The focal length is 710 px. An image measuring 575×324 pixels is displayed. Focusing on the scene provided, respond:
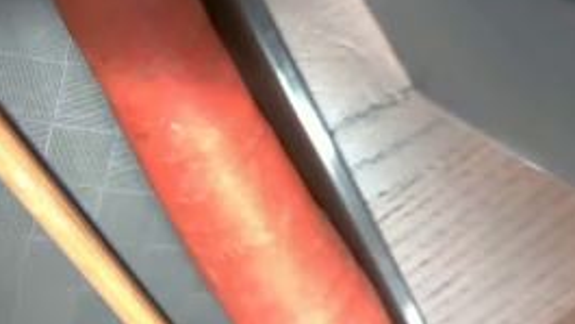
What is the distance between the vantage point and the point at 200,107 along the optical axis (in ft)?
0.39

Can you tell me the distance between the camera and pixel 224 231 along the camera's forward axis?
0.13 m

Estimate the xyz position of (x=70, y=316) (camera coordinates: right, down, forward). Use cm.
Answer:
(-4.8, 3.4, 15.2)

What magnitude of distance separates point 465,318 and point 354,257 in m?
0.07

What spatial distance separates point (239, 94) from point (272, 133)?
0.040 feet

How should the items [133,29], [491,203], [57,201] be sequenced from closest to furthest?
[133,29] < [57,201] < [491,203]

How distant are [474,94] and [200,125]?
0.168 ft

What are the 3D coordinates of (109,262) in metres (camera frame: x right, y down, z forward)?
(-0.038, 0.021, 0.147)

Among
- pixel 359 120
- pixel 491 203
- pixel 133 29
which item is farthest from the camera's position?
pixel 491 203

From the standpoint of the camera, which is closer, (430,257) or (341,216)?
(341,216)

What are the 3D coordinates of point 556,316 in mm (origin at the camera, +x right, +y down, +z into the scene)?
(83, 48, 223)

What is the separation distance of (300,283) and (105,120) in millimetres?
49

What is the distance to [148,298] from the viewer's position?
0.16 metres

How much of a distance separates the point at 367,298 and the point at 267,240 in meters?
0.03

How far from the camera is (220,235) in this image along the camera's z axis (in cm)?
13.1

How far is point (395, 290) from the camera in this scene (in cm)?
16.6

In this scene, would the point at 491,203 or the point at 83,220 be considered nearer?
the point at 83,220

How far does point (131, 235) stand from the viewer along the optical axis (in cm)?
14.8

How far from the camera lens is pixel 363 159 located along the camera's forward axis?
0.546 ft

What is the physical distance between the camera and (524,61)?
0.343ft

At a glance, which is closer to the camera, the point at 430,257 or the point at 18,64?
the point at 18,64

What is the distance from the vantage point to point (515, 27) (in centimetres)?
9.8
